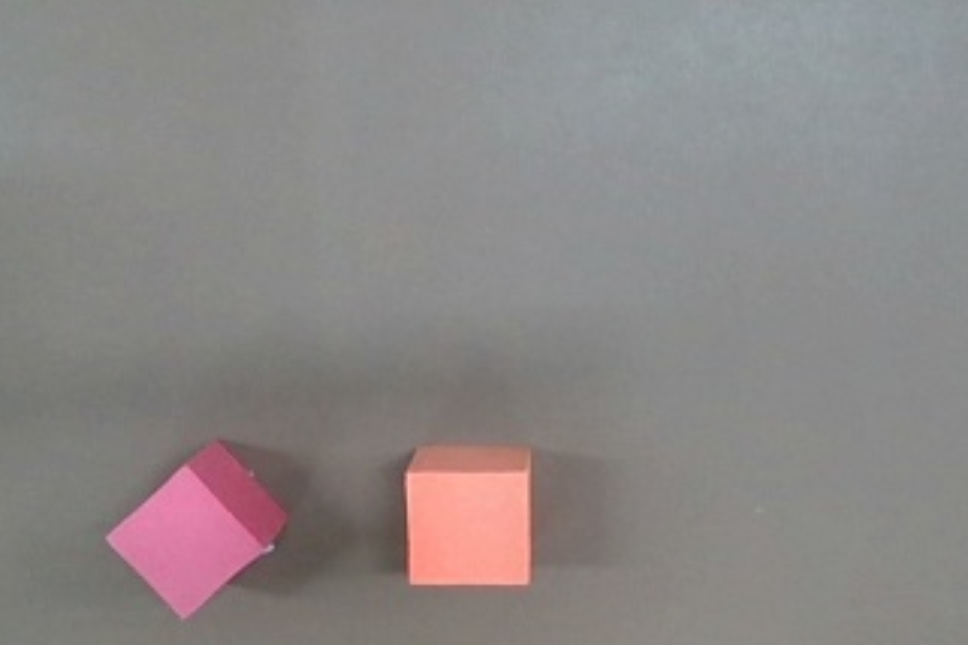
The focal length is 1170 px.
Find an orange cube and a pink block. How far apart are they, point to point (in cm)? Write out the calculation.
Orange cube: pixel (468, 495), depth ≈ 58.9 cm
Pink block: pixel (206, 525), depth ≈ 58.8 cm
Gap across the image ≈ 13.3 cm
Depth gap = 58.9 - 58.8 = 0.1 cm
Distance = √(gap across the image² + depth gap²) = √(13.3² + 0.1²) = 13.3 cm
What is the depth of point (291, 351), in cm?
63.5
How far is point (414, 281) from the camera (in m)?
0.629
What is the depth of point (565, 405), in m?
0.641
